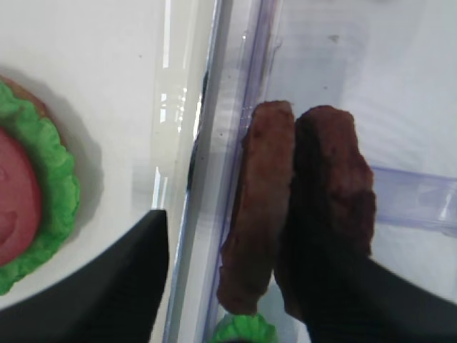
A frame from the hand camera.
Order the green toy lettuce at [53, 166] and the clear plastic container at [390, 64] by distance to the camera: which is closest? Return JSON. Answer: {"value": "green toy lettuce"}
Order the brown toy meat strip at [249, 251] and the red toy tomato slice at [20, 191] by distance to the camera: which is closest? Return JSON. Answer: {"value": "brown toy meat strip"}
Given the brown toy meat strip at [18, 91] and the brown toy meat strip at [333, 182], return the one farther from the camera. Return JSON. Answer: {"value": "brown toy meat strip at [18, 91]"}
